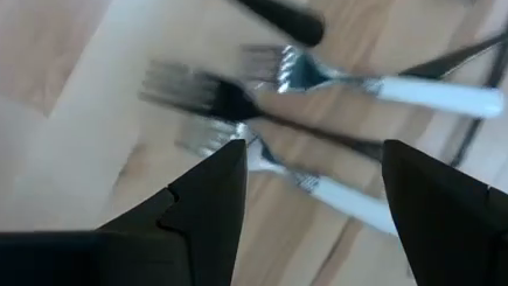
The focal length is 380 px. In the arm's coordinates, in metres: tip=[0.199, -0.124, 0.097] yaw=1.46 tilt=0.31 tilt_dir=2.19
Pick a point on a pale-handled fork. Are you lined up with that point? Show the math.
Pale-handled fork: pixel (382, 90)
Where the gripper would land: (257, 100)
Error right in the picture ≈ 0.072 m
Error up in the picture ≈ 0.004 m
Picture right, in the arm's axes = (cos(yaw), sin(yaw)) = (cos(1.46), sin(1.46)) = (0.111, 0.994)
Picture up, in the arm's axes = (-sin(yaw), cos(yaw)) = (-0.994, 0.111)
Move = error right × picture right + error up × picture up = 0.072 × (0.111, 0.994) + 0.004 × (-0.994, 0.111) = (0.004, 0.072) m
Target = tip + move = (0.199, -0.124) + (0.004, 0.072) = (0.203, -0.052) m
Distance to move = √(0.004² + 0.072²) = 0.072 m
Lined up (within 0.02 m)? 0.072 ≥ 0.02, so no
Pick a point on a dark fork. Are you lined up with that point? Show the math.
Dark fork: pixel (252, 111)
Where the gripper would land: (257, 100)
Error right in the picture ≈ -0.002 m
Error up in the picture ≈ -0.005 m
Picture right, in the arm's axes = (cos(yaw), sin(yaw)) = (cos(1.46), sin(1.46)) = (0.111, 0.994)
Picture up, in the arm's axes = (-sin(yaw), cos(yaw)) = (-0.994, 0.111)
Move = error right × picture right + error up × picture up = -0.002 × (0.111, 0.994) + (-0.005) × (-0.994, 0.111) = (0.005, -0.003) m
Target = tip + move = (0.199, -0.124) + (0.005, -0.003) = (0.204, -0.127) m
Distance to move = √(0.005² + (-0.003)²) = 0.006 m
Lined up (within 0.02 m)? 0.006 < 0.02, so yes
